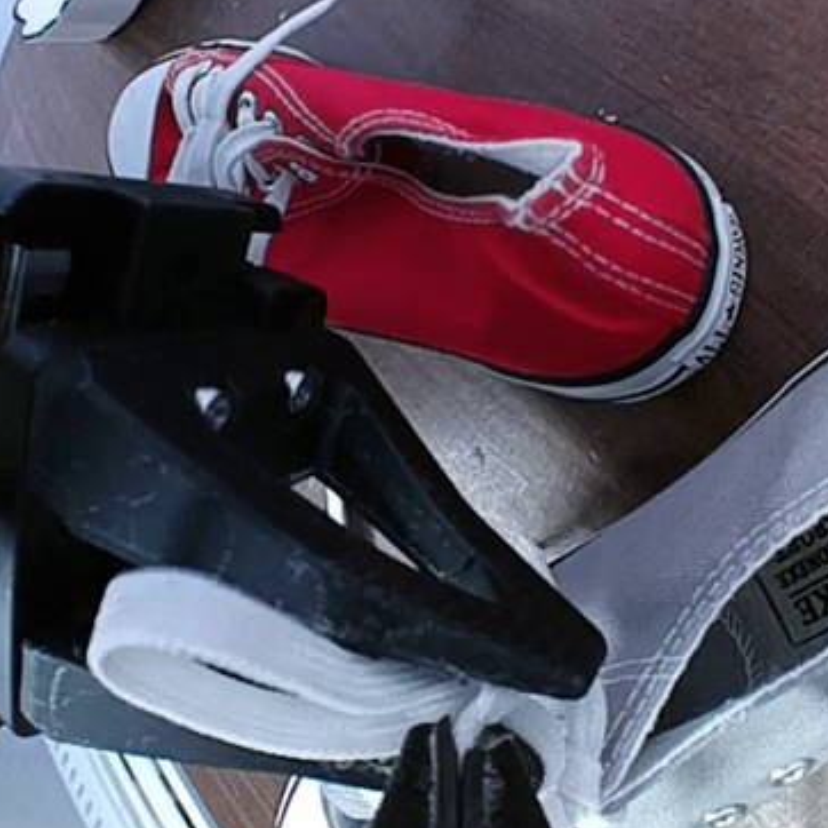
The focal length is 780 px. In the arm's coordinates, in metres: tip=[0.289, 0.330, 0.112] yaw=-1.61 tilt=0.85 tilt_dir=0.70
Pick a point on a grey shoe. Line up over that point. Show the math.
Grey shoe: at (790, 595)
Spot straight below the gripper: (538, 719)
Gap right in the image ≈ 0.023 m
Gap up in the image ≈ 0.010 m
Image right, in the arm's axes = (cos(yaw), sin(yaw)) = (cos(-1.61), sin(-1.61)) = (-0.039, -0.999)
Image up, in the arm's axes = (-sin(yaw), cos(yaw)) = (0.999, -0.039)
Move = gap right × image right + gap up × image up = 0.023 × (-0.039, -0.999) + 0.010 × (0.999, -0.039) = (0.009, -0.023) m
Goal = tip + move = (0.289, 0.330) + (0.009, -0.023) = (0.298, 0.307) m
Distance to move = √(0.009² + (-0.023)²) = 0.025 m
Lined up before moving (within 0.02 m)? 0.025 ≥ 0.02, so no
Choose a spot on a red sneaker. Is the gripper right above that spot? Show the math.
Red sneaker: at (552, 248)
Spot straight below the gripper: (538, 719)
Gap right in the image ≈ -0.002 m
Gap up in the image ≈ 0.076 m
Image right, in the arm's axes = (cos(yaw), sin(yaw)) = (cos(-1.61), sin(-1.61)) = (-0.039, -0.999)
Image up, in the arm's axes = (-sin(yaw), cos(yaw)) = (0.999, -0.039)
Move = gap right × image right + gap up × image up = -0.002 × (-0.039, -0.999) + 0.076 × (0.999, -0.039) = (0.076, -0.001) m
Goal = tip + move = (0.289, 0.330) + (0.076, -0.001) = (0.365, 0.329) m
Distance to move = √(0.076² + (-0.001)²) = 0.076 m
Lined up (within 0.02 m)? 0.076 ≥ 0.02, so no
